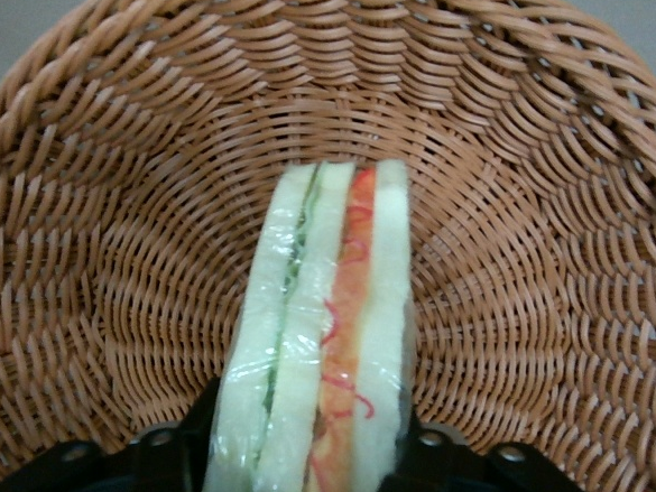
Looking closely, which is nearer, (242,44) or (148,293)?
(242,44)

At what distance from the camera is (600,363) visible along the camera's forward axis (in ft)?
0.581

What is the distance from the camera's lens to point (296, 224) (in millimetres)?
146

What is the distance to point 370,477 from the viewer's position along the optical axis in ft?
0.362

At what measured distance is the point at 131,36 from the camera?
0.143 metres

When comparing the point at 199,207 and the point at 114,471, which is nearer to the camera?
the point at 114,471

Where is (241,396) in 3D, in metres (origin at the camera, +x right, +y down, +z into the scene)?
(-0.024, 0.042, 0.121)

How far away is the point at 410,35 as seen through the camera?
0.486ft

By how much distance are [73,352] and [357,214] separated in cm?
15.4

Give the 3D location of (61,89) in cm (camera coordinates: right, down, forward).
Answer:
(-8.9, -5.2, 14.9)

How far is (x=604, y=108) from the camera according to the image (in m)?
0.128

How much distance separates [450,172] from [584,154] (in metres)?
0.049

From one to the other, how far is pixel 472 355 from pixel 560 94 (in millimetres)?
112

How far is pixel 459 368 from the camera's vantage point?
0.633 ft

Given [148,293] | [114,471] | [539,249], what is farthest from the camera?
[148,293]

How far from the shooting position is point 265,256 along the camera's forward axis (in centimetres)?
14.2

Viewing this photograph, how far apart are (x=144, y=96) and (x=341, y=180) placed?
0.080 m

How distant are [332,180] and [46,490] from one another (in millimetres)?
116

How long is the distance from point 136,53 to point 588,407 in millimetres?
222

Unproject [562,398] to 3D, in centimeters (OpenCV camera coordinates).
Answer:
(10.6, 6.9, 19.0)

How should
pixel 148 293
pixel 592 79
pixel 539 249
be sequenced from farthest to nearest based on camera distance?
pixel 148 293
pixel 539 249
pixel 592 79

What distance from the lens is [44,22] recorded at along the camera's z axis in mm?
194

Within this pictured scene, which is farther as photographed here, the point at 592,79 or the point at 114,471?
the point at 592,79
